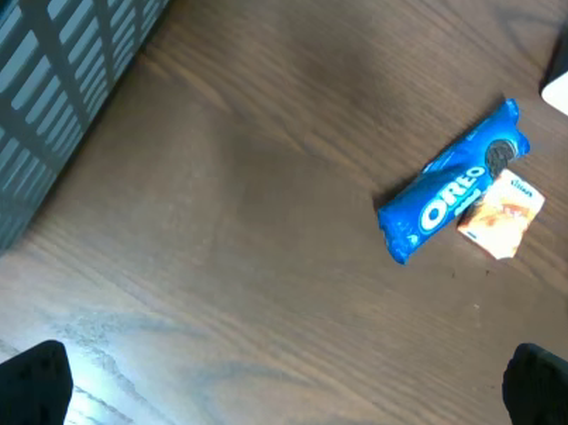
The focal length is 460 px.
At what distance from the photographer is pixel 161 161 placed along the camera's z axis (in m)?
0.39

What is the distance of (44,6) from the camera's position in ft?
0.57

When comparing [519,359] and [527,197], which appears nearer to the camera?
[519,359]

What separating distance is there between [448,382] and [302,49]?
0.34 meters

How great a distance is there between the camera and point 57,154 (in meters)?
0.31

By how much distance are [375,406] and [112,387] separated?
22.4cm

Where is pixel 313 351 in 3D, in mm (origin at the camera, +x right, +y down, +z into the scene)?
(26, 121, 400)

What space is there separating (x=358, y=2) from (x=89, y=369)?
41.1 cm

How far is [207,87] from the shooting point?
404 millimetres

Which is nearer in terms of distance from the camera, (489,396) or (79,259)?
(79,259)

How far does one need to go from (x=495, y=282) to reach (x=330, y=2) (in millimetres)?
319

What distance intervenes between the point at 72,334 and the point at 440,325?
12.64 inches

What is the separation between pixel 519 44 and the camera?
48.9 centimetres

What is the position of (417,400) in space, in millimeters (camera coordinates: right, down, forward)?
(122, 171, 417)

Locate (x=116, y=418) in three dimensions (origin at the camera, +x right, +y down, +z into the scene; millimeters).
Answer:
(-131, 161, 358)

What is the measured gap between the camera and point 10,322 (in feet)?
1.14

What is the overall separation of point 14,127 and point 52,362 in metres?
0.16

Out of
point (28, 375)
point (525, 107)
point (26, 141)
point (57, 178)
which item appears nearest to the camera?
point (28, 375)

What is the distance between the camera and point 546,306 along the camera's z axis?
46.1 cm

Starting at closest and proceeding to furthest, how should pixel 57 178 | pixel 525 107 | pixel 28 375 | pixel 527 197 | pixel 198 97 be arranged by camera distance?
1. pixel 28 375
2. pixel 57 178
3. pixel 198 97
4. pixel 527 197
5. pixel 525 107

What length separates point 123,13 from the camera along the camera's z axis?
0.27 m

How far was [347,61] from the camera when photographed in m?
0.44

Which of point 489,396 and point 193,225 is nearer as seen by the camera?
point 193,225
